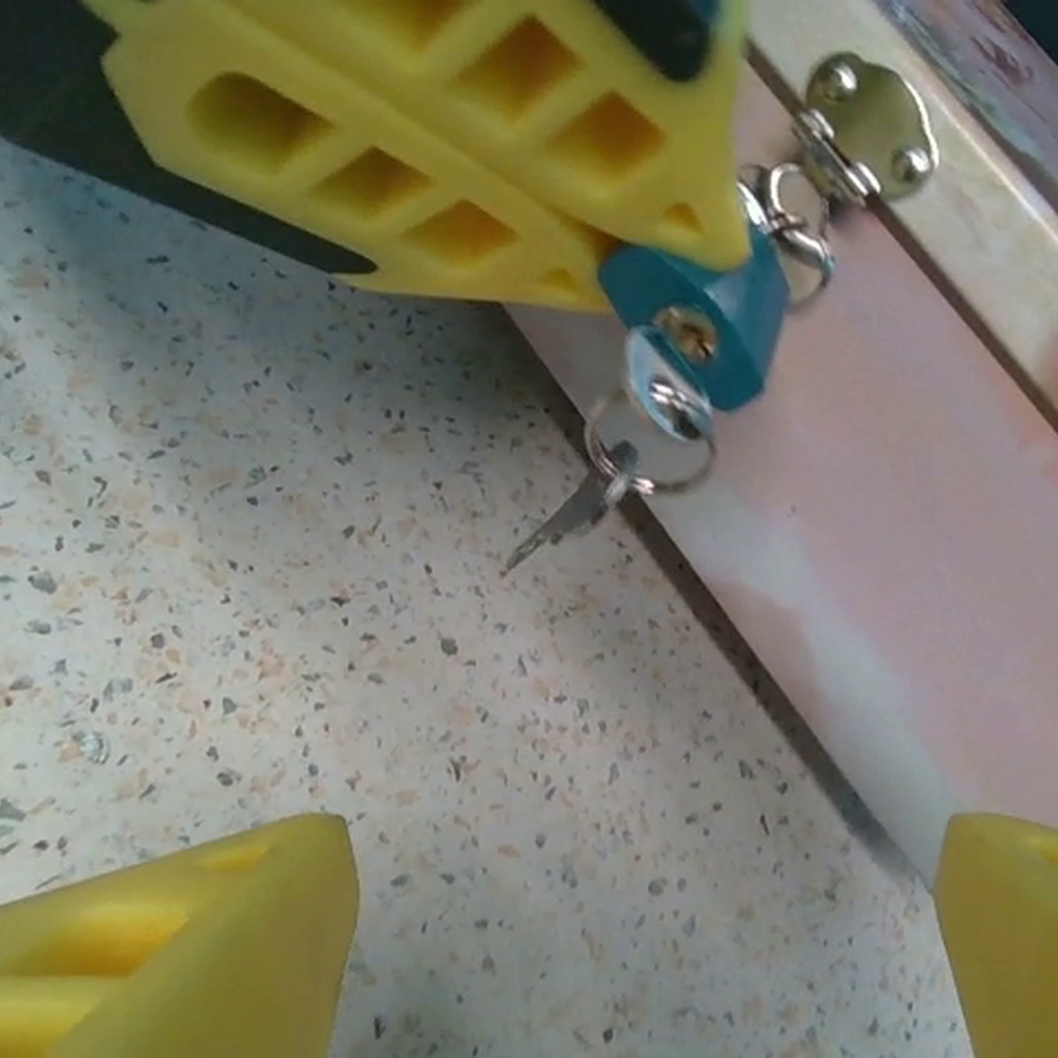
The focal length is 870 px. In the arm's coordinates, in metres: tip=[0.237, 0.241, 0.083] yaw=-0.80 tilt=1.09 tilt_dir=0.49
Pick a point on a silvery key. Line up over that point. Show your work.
Silvery key: at (673, 404)
Where the gripper would land: (451, 941)
Error right in the image: about -0.006 m, ignoring height (the point only appears right of the landing spot because of the viewpoint)
Error up in the image: about 0.047 m
Image right, in the arm's axes = (cos(yaw), sin(yaw)) = (cos(-0.80), sin(-0.80)) = (0.697, -0.717)
Image up, in the arm's axes = (-sin(yaw), cos(yaw)) = (0.717, 0.697)
Move = error right * image right + error up * image up = -0.006 * (0.697, -0.717) + 0.047 * (0.717, 0.697) = (0.030, 0.037) m
New position = tip + move = (0.237, 0.241) + (0.030, 0.037) = (0.267, 0.278) m
Length of the move = sqrt(0.030^2 + 0.037^2) = 0.048 m
Lined up before moving (within 0.02 m)? 0.048 >= 0.02, so no
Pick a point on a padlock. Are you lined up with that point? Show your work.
Padlock: at (699, 309)
Where the gripper would land: (451, 941)
Error right in the image: about -0.006 m, ignoring height (the point only appears right of the landing spot because of the viewpoint)
Error up in the image: about 0.056 m
Image right, in the arm's axes = (cos(yaw), sin(yaw)) = (cos(-0.80), sin(-0.80)) = (0.697, -0.717)
Image up, in the arm's axes = (-sin(yaw), cos(yaw)) = (0.717, 0.697)
Move = error right * image right + error up * image up = -0.006 * (0.697, -0.717) + 0.056 * (0.717, 0.697) = (0.036, 0.043) m
New position = tip + move = (0.237, 0.241) + (0.036, 0.043) = (0.273, 0.284) m
Length of the move = sqrt(0.036^2 + 0.043^2) = 0.056 m
Lined up (within 0.02 m)? 0.056 >= 0.02, so no
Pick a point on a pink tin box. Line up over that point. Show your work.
Pink tin box: at (1028, 510)
Where the gripper would land: (451, 941)
Error right in the image: about 0.059 m
Error up in the image: about 0.053 m
Image right, in the arm's axes = (cos(yaw), sin(yaw)) = (cos(-0.80), sin(-0.80)) = (0.697, -0.717)
Image up, in the arm's axes = (-sin(yaw), cos(yaw)) = (0.717, 0.697)
Move = error right * image right + error up * image up = 0.059 * (0.697, -0.717) + 0.053 * (0.717, 0.697) = (0.079, -0.005) m
New position = tip + move = (0.237, 0.241) + (0.079, -0.005) = (0.316, 0.236) m
Length of the move = sqrt(0.079^2 + (-0.005)^2) = 0.079 m
Lined up before moving (within 0.02 m)? 0.079 >= 0.02, so no
